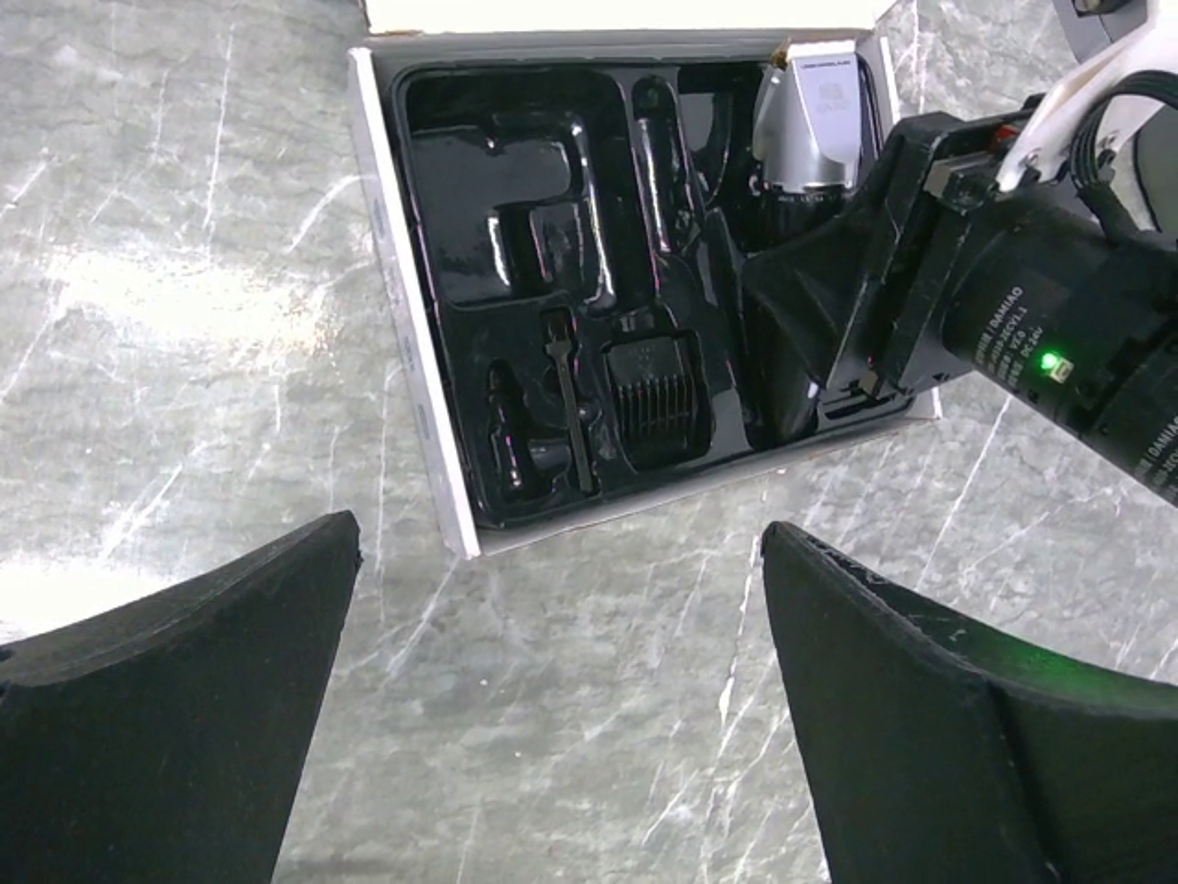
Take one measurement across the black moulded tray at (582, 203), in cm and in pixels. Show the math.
Real size ≈ 19.6 cm
Edge pixels: (573, 61), (591, 504)
Apparent size = √((591 - 573)² + (504 - 61)²) = 443 px
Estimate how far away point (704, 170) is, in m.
0.35
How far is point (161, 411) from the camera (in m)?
0.30
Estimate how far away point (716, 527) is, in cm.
41.5
